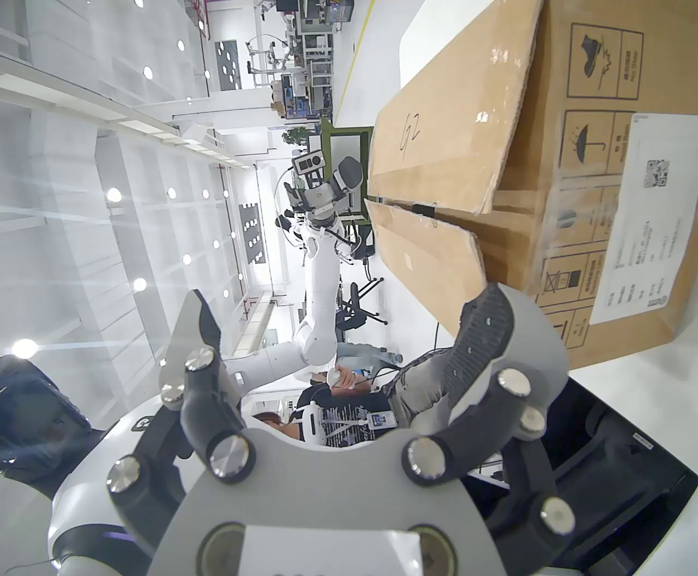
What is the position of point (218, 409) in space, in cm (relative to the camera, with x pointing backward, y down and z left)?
(-7.0, 3.5, 3.3)

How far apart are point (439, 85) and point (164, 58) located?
7.161 meters

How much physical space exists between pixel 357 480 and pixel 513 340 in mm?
57

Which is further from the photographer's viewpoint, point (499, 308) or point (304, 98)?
point (304, 98)

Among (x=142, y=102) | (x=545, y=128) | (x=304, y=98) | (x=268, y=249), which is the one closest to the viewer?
(x=545, y=128)

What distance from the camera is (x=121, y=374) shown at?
171.84 inches

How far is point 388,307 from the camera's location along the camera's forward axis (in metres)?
3.118

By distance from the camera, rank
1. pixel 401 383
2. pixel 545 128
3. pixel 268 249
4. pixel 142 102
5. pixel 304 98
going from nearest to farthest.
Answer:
pixel 545 128, pixel 401 383, pixel 142 102, pixel 304 98, pixel 268 249

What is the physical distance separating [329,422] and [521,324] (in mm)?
1195

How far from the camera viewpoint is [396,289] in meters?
2.835

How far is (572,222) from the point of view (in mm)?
133

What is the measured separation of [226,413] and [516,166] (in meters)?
0.178

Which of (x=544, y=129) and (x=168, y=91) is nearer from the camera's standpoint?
(x=544, y=129)

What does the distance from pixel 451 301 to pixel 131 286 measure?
600.5 cm

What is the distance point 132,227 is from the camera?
4702 mm

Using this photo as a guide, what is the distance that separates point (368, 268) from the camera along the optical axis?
12.437 feet

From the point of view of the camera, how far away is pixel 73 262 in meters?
3.800

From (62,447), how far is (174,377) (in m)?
0.569

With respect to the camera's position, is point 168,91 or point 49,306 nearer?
point 49,306

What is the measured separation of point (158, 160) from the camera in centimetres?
525.9

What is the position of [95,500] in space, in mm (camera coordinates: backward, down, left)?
(-306, 288, 318)

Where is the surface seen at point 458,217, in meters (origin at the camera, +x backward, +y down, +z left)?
(-0.204, -0.050, -0.095)

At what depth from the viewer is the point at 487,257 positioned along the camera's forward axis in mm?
177
